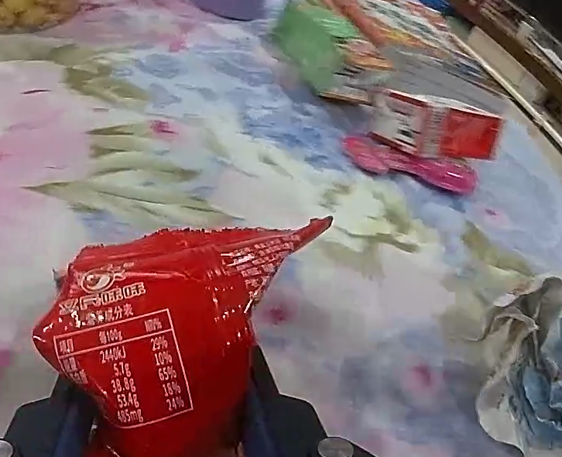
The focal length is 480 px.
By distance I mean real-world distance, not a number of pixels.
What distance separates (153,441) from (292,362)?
68 millimetres

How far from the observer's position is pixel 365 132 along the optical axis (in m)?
0.280

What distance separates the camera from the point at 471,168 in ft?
1.032

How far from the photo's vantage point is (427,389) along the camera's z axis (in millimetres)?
167

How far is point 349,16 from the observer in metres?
0.356

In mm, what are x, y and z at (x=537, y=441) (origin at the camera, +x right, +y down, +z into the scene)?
(102, 76, 149)

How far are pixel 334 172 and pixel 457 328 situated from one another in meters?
0.093

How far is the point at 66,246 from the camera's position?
14.3 cm

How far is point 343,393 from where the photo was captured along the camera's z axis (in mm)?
152

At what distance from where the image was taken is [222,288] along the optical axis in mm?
98

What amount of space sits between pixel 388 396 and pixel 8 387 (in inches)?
4.84

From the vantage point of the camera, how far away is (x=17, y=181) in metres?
0.152

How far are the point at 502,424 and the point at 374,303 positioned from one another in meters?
0.072

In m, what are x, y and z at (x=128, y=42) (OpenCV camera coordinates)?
(-0.083, -0.108, 0.249)

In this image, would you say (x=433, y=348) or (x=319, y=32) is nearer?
(x=433, y=348)

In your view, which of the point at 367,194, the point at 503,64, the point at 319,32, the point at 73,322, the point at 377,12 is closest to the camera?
the point at 73,322

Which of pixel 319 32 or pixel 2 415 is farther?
pixel 319 32

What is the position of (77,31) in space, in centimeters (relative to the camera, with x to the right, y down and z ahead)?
(-11.3, -11.7, 24.2)

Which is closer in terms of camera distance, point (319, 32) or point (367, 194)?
point (367, 194)

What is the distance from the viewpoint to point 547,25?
4.120 feet

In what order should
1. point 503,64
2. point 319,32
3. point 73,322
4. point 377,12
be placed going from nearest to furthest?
point 73,322, point 319,32, point 377,12, point 503,64

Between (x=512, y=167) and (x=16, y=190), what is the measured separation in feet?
1.134

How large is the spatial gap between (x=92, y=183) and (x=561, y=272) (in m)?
0.275
